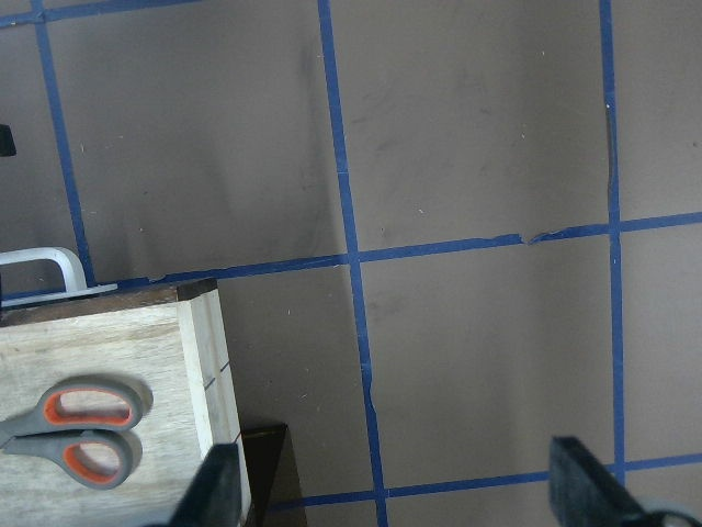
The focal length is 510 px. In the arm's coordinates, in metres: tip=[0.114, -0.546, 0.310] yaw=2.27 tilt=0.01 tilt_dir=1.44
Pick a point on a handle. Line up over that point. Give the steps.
Handle: at (49, 416)
Spot straight below the gripper: (367, 291)
Offset right in the picture ≈ -0.227 m
Offset up in the picture ≈ -0.065 m
Picture right, in the arm's axes = (cos(yaw), sin(yaw)) = (cos(2.27), sin(2.27)) = (-0.644, 0.765)
Picture up, in the arm's axes = (-sin(yaw), cos(yaw)) = (-0.765, -0.644)
Move = offset right × picture right + offset up × picture up = -0.227 × (-0.644, 0.765) + (-0.065) × (-0.765, -0.644) = (0.196, -0.132) m
Goal = tip + move = (0.114, -0.546) + (0.196, -0.132) = (0.310, -0.678) m
Length of the move = √(0.196² + (-0.132)²) = 0.236 m
Lined up before moving (within 0.02 m)? 0.236 ≥ 0.02, so no
